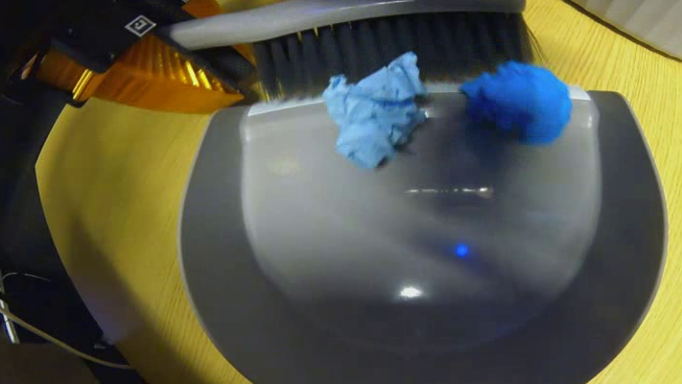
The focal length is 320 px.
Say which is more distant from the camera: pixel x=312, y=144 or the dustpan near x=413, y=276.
pixel x=312, y=144
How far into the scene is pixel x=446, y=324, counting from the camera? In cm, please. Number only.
13.3
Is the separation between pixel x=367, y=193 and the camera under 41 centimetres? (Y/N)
Y.
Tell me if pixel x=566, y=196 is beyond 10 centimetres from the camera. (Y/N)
Y.
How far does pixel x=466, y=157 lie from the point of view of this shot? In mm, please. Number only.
153
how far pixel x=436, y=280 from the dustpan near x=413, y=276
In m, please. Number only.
0.012
